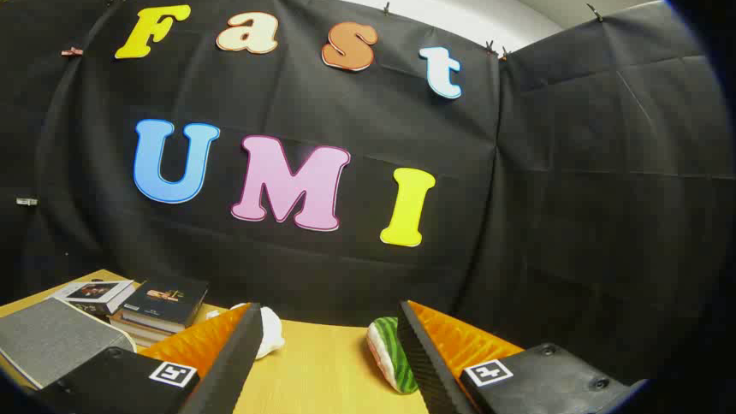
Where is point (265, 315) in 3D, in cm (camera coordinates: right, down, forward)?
(-23.9, 30.6, 60.3)

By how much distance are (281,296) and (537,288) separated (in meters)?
0.874

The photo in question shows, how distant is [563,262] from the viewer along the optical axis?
712 mm

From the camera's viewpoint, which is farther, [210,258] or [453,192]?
[453,192]

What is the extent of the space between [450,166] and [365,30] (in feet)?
2.355

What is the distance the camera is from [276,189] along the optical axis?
2.874 ft

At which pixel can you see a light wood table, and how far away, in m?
[329,386], 0.492 m

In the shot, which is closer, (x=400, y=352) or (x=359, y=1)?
(x=400, y=352)

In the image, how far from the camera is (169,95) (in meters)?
0.728

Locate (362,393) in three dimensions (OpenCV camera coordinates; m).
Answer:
(0.004, 0.467, 0.480)

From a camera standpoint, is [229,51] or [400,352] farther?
[229,51]

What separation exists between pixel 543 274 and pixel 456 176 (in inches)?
21.18

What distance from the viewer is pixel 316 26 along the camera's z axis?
860mm

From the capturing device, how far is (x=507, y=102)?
3.443ft

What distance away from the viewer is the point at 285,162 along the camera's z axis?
876 millimetres

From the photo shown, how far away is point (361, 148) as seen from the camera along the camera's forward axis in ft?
3.103

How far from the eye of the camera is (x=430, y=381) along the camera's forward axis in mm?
88

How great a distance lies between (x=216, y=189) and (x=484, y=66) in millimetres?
1291
